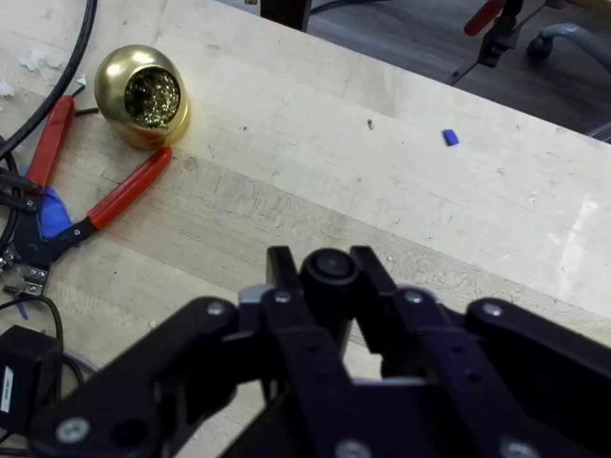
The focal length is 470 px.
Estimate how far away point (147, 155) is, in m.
0.39
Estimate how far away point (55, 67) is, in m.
0.40
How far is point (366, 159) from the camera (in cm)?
38.4
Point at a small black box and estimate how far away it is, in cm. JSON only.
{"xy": [25, 363], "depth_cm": 32.2}
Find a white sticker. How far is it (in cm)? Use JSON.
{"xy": [7, 390], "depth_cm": 32.8}
